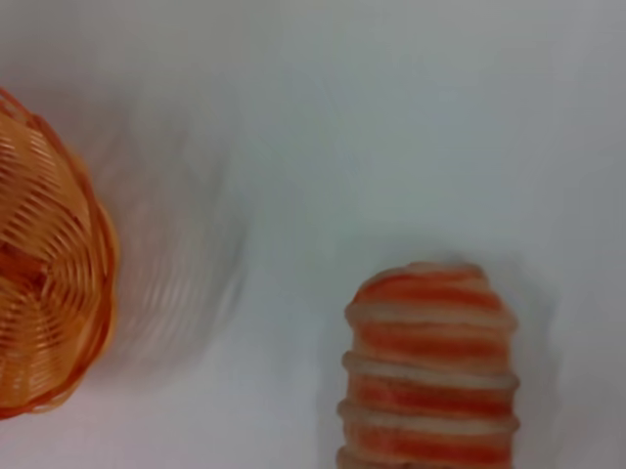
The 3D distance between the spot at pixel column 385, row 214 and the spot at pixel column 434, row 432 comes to 9.5 centimeters.
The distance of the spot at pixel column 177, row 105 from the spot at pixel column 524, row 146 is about 15.9 centimeters.
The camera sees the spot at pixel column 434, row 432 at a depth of 19.4 centimeters.
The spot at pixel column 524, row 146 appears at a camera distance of 24.7 centimeters.
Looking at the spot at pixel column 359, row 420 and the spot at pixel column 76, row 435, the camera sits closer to the spot at pixel column 359, row 420.
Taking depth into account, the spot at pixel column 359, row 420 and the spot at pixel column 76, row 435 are 13.8 centimeters apart.
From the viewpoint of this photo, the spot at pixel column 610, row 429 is 22.4 centimeters away.
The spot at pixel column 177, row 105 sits 28.3 centimeters from the camera.
